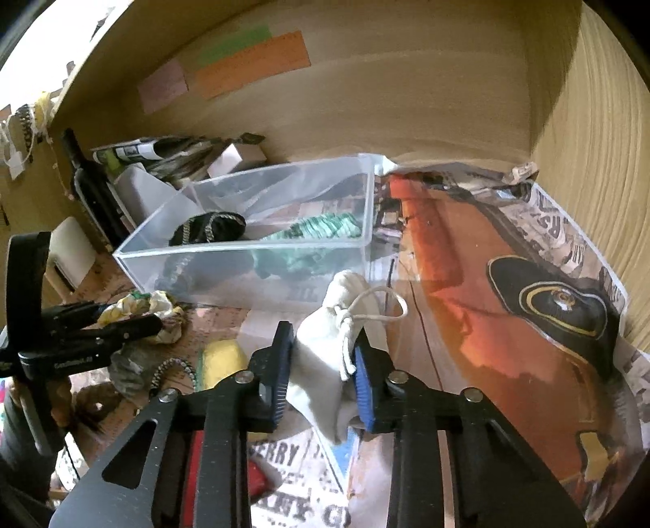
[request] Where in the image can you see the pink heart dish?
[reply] not in frame
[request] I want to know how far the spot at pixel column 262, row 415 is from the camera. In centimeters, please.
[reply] 6.5
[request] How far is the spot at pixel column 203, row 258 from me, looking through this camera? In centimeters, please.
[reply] 17.5
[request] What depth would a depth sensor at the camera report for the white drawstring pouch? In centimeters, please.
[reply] 10.1
